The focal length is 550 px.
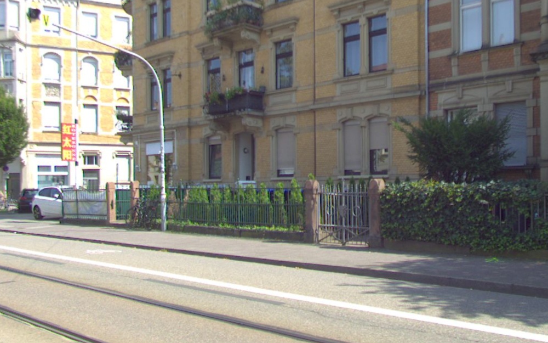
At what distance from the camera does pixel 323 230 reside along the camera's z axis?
44.5ft

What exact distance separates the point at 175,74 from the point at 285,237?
1610 centimetres

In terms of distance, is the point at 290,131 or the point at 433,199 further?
the point at 290,131

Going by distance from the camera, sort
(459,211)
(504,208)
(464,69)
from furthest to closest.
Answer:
(464,69) → (459,211) → (504,208)

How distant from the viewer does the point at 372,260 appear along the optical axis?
35.5ft

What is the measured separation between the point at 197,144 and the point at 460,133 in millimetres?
16019

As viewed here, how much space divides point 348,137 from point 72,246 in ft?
34.3

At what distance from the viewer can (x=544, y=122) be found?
1368 centimetres

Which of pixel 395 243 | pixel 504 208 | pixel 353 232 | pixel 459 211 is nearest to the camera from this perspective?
pixel 504 208

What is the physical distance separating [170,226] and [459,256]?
1004cm

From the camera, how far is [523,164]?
636 inches

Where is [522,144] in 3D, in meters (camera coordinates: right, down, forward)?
(7.56, -0.79, 16.18)

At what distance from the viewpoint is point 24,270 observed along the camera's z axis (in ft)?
33.7

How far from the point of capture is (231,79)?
25.4 metres

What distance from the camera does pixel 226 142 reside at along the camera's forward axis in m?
25.5

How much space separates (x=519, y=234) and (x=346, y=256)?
3523 mm

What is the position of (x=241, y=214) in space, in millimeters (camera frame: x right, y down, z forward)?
(-946, 1257, 16318)

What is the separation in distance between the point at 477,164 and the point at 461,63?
4.87 metres

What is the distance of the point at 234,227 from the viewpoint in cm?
1626

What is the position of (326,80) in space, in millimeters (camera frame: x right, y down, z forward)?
(2070, -3431, 21219)

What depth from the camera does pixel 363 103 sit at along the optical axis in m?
19.8

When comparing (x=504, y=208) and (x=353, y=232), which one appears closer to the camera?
(x=504, y=208)

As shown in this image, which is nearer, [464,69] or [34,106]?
[464,69]
